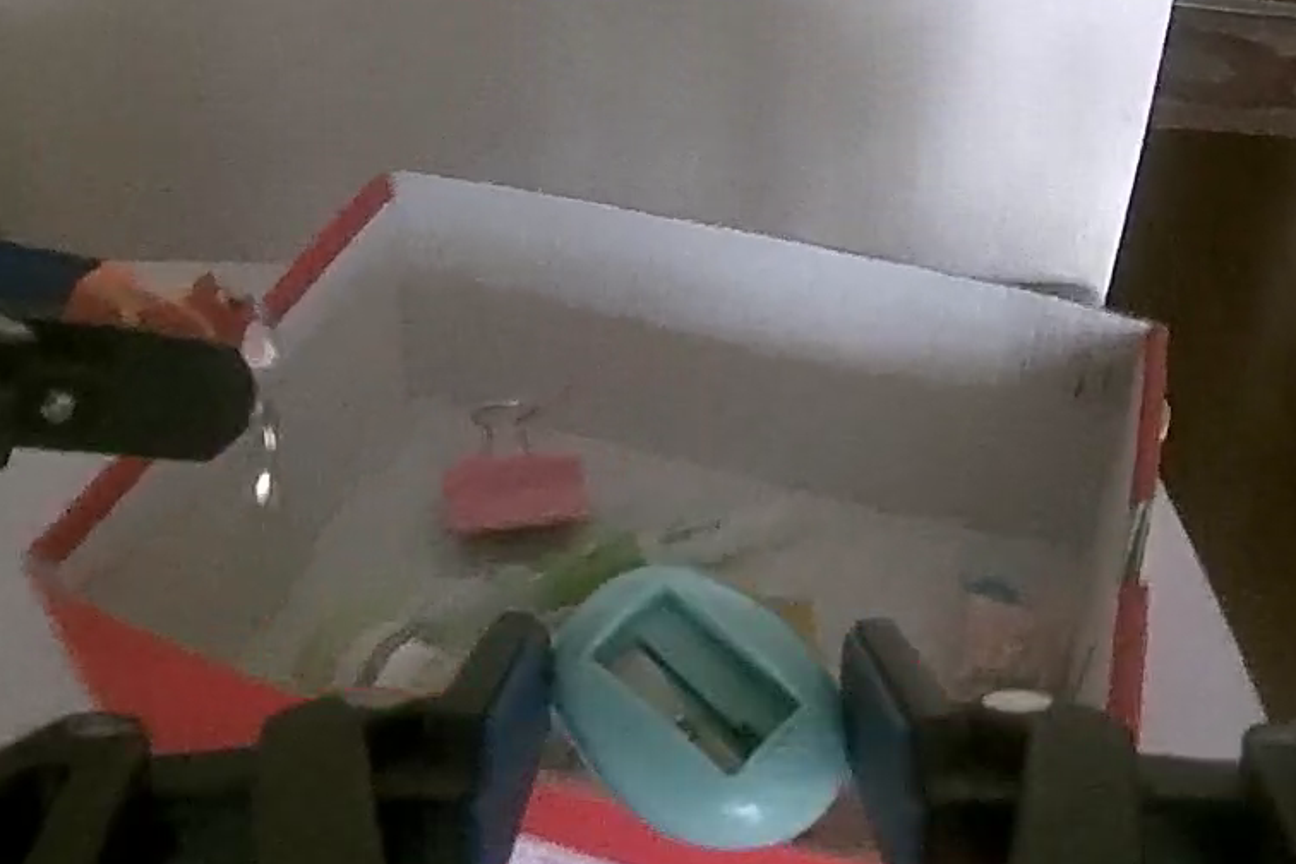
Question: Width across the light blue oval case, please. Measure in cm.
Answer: 3.7 centimetres

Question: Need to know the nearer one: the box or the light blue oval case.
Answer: The light blue oval case

